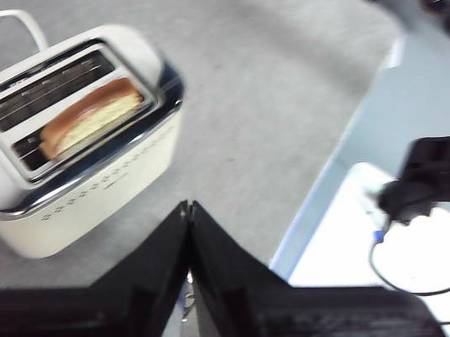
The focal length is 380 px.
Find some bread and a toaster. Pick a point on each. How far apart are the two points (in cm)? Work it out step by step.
Bread: at (90, 114), depth ≈ 38.1 cm
Toaster: at (82, 202), depth ≈ 40.4 cm
Offset across the image ≈ 9.3 cm
Depth offset = 40.4 - 38.1 = 2.3 cm
Straight-line distance = sqrt(offset across the image^2 + depth offset^2) = sqrt(9.3^2 + 2.3^2) = 9.6 cm
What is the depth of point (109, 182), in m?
0.418
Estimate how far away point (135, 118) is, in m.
0.402
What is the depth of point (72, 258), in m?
0.493
